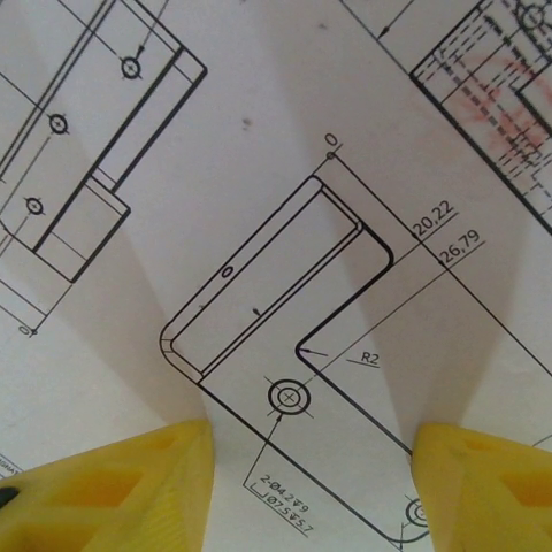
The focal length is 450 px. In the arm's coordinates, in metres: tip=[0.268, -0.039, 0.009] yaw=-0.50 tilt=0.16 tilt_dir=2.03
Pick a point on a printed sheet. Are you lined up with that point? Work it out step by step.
Printed sheet: at (291, 230)
Where the gripper would land: (319, 441)
Error right in the picture ≈ -0.005 m
Error up in the picture ≈ 0.046 m
Picture right, in the arm's axes = (cos(yaw), sin(yaw)) = (cos(-0.50), sin(-0.50)) = (0.878, -0.479)
Picture up, in the arm's axes = (-sin(yaw), cos(yaw)) = (0.479, 0.878)
Move = error right * picture right + error up * picture up = -0.005 * (0.878, -0.479) + 0.046 * (0.479, 0.878) = (0.018, 0.043) m
Goal = tip + move = (0.268, -0.039) + (0.018, 0.043) = (0.286, 0.004) m
Length of the move = sqrt(0.018^2 + 0.043^2) = 0.047 m
Lined up (within 0.02 m)? 0.047 >= 0.02, so no
